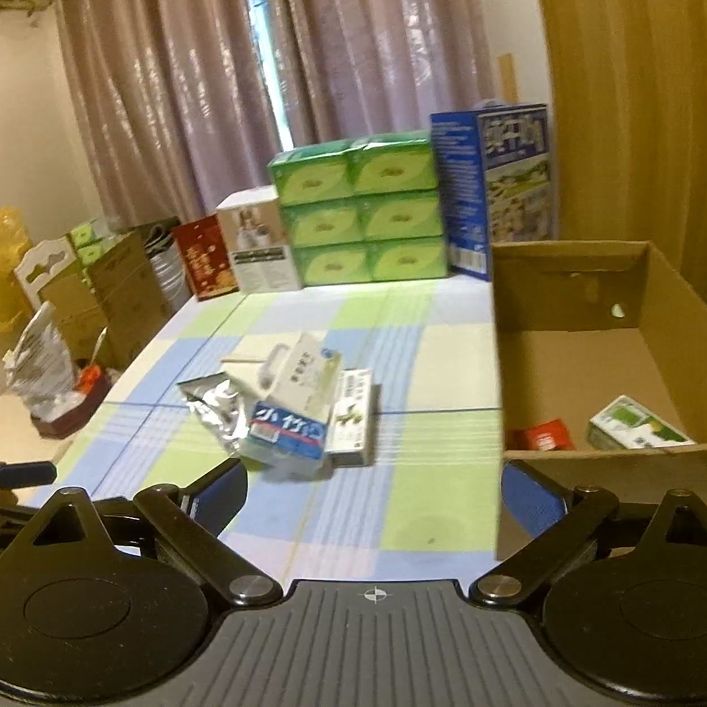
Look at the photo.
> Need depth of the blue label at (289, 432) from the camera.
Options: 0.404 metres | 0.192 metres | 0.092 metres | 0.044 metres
0.404 metres
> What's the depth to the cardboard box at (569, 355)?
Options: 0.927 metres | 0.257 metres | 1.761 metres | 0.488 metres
0.488 metres
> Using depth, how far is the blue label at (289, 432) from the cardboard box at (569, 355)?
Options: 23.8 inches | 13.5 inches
13.5 inches
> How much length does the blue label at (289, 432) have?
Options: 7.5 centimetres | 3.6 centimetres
7.5 centimetres
